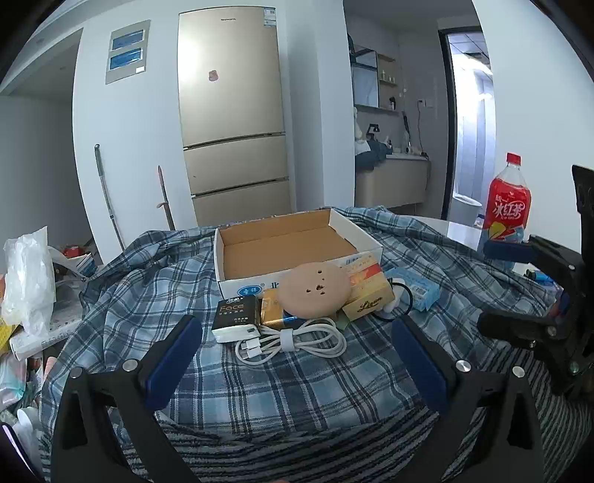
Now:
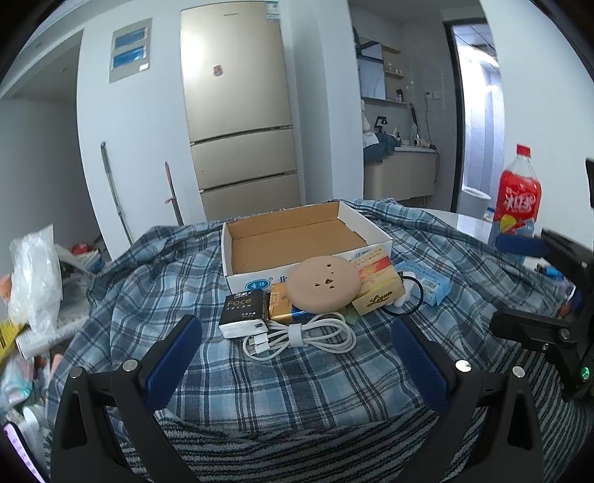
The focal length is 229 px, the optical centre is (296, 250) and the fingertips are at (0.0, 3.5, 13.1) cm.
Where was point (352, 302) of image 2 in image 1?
[343, 308]
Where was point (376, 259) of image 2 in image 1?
[366, 266]
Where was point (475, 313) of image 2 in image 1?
[464, 318]
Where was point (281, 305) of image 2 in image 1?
[272, 311]
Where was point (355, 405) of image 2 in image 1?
[346, 408]
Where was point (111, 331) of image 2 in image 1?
[105, 335]
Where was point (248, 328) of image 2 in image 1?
[240, 332]
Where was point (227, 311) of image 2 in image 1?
[220, 316]
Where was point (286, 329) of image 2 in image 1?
[278, 334]
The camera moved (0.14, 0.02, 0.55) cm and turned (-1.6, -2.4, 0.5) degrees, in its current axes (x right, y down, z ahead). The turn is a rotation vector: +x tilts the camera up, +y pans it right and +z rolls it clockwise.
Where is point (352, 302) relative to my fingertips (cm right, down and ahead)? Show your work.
Match in image 1: (343, 308)
Lens distortion: small
Without the rotation = (343, 308) rotated by (1.6, 2.4, -0.5) degrees = (353, 301)
Disparity in x = 353 - 352 = 1 px, too small to triangulate
Depth by eye ~ 23.3 cm
Right of the camera ~ 5.9 cm
Down from the camera ~ 5.5 cm
Offset = (right, down, depth) - fingertips = (5.9, 5.5, 23.3) - (0.0, 3.5, 13.1) = (5.9, 2.0, 10.2) cm
Would the fingertips close on that exact spot? no
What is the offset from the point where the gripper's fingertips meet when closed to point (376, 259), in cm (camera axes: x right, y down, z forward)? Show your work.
Match in image 1: (366, 266)
Lens distortion: small
Without the rotation = (366, 266) rotated by (1.6, 2.4, -0.5) degrees = (377, 259)
Disparity in x = 377 - 376 = 1 px, too small to triangulate
Depth by eye ~ 26.9 cm
Right of the camera ~ 9.8 cm
Down from the camera ~ 1.1 cm
Offset = (right, down, depth) - fingertips = (9.8, 1.1, 26.9) - (0.0, 3.5, 13.1) = (9.8, -2.4, 13.8) cm
Would the fingertips close on that exact spot? no
